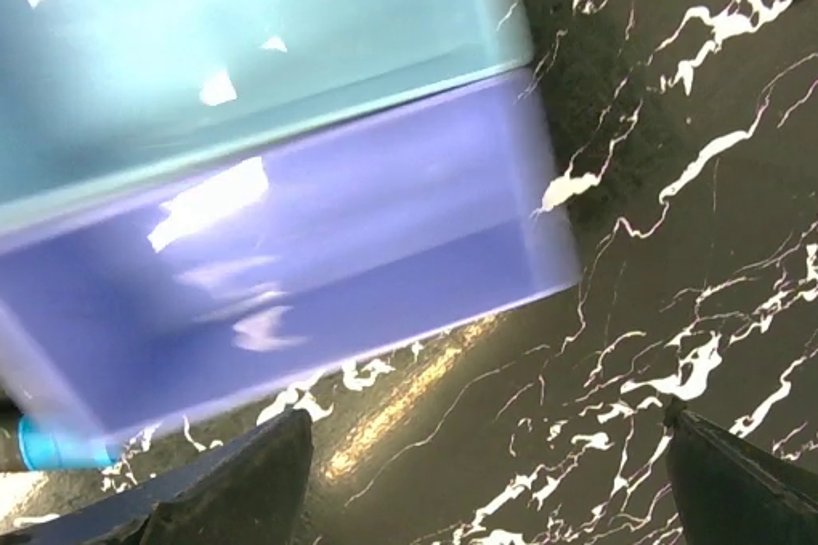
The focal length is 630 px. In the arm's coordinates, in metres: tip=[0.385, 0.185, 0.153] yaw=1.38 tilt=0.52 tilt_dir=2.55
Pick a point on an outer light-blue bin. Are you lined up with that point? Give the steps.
Outer light-blue bin: pixel (374, 233)
Where the gripper would land: (419, 271)
Gap right in the image ≈ -0.018 m
Gap up in the image ≈ 0.017 m
Image right, in the arm's axes = (cos(yaw), sin(yaw)) = (cos(1.38), sin(1.38)) = (0.190, 0.982)
Image up, in the arm's axes = (-sin(yaw), cos(yaw)) = (-0.982, 0.190)
Move = gap right × image right + gap up × image up = -0.018 × (0.190, 0.982) + 0.017 × (-0.982, 0.190) = (-0.020, -0.014) m
New position = tip + move = (0.385, 0.185) + (-0.020, -0.014) = (0.365, 0.171) m
Length of the move = √((-0.020)² + (-0.014)²) = 0.024 m
Lined up (within 0.02 m)? 0.024 ≥ 0.02, so no
